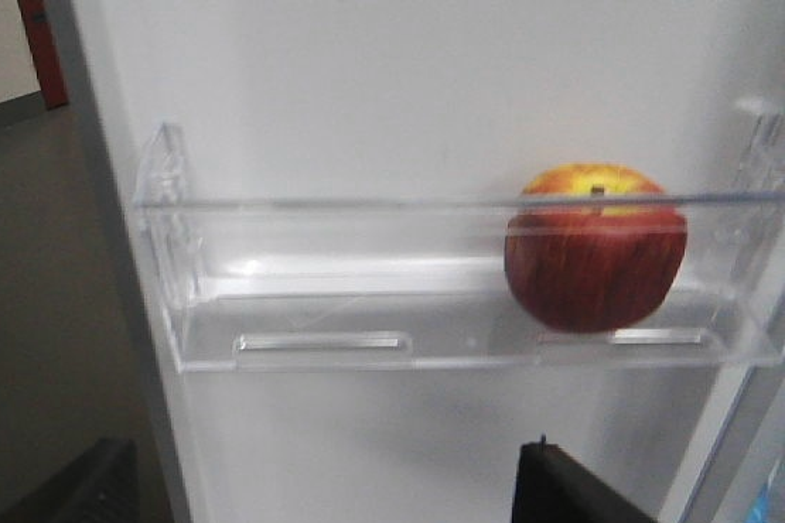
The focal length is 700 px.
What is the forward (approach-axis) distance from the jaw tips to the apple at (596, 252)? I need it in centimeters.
17.4
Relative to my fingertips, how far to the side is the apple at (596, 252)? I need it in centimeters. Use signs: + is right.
+10.9
